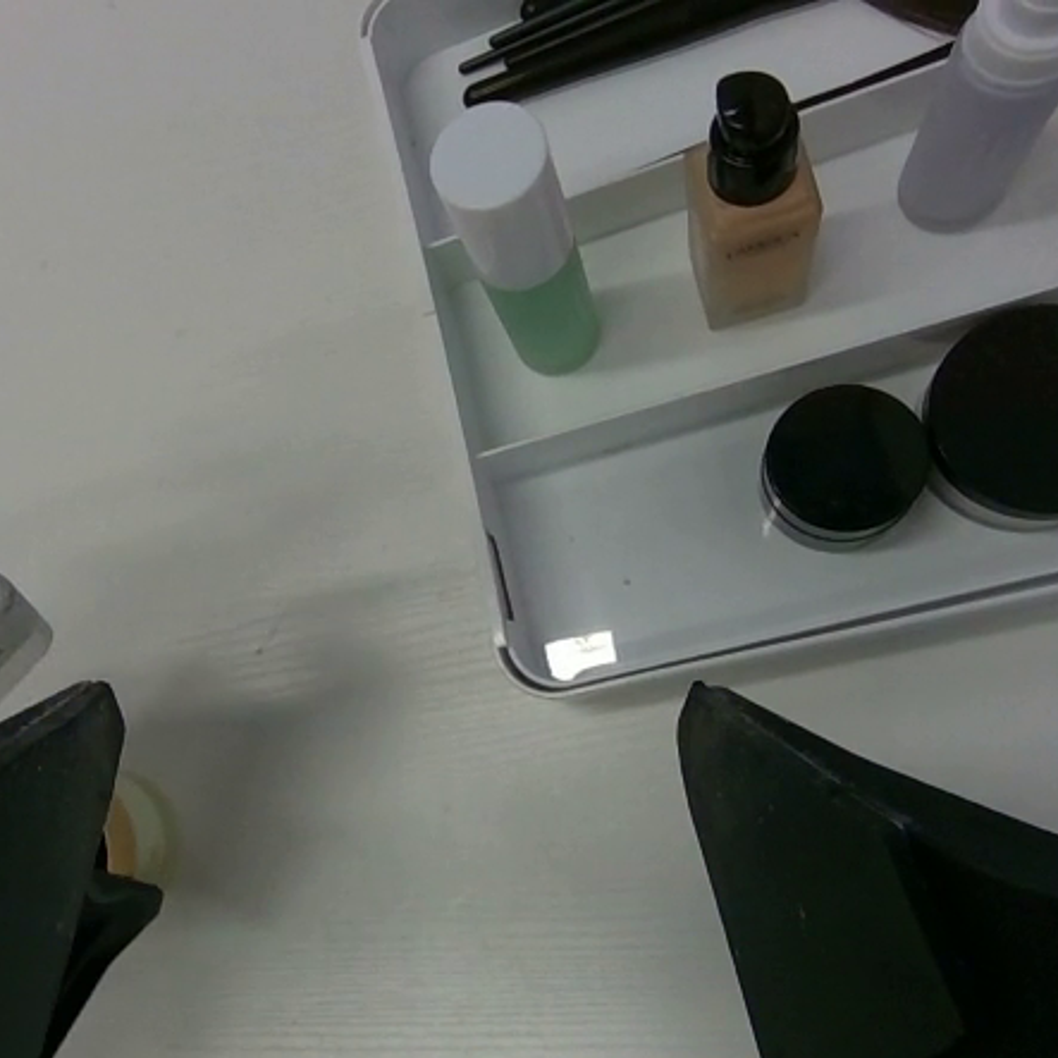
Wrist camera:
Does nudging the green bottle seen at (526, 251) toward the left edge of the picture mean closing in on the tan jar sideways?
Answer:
yes
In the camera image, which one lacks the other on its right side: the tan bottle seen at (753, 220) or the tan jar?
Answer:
the tan bottle
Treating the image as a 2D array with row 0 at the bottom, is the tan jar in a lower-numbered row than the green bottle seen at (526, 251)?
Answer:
yes
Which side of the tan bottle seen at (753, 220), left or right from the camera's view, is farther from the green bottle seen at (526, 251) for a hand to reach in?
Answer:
right
